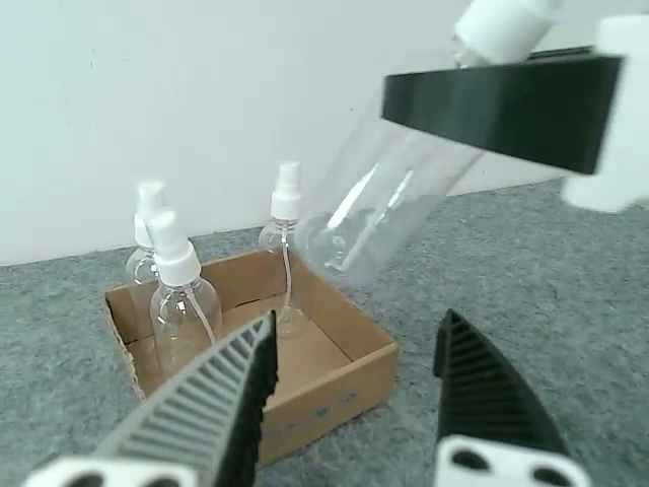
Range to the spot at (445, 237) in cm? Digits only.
65.5

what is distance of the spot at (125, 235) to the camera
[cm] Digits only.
57.6

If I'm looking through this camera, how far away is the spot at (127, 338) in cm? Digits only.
42.4

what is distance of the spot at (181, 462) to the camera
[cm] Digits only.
7.8

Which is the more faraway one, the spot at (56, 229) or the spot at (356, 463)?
spot at (56, 229)

